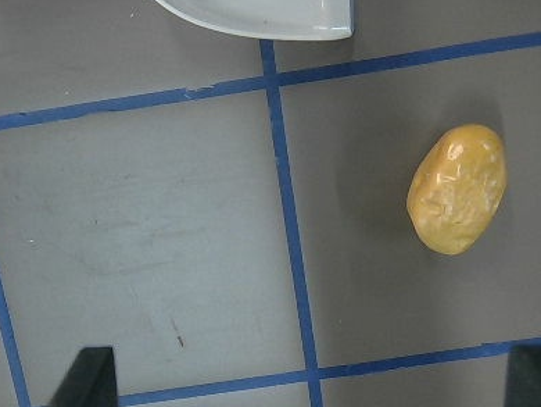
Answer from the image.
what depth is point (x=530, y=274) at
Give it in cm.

~51.2 centimetres

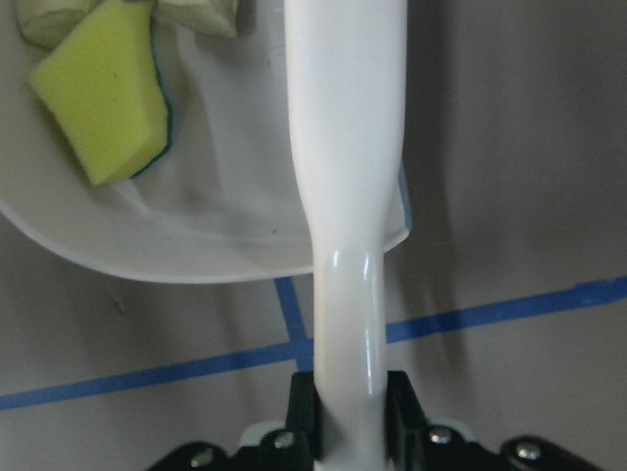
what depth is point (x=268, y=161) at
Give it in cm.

~22.6 centimetres

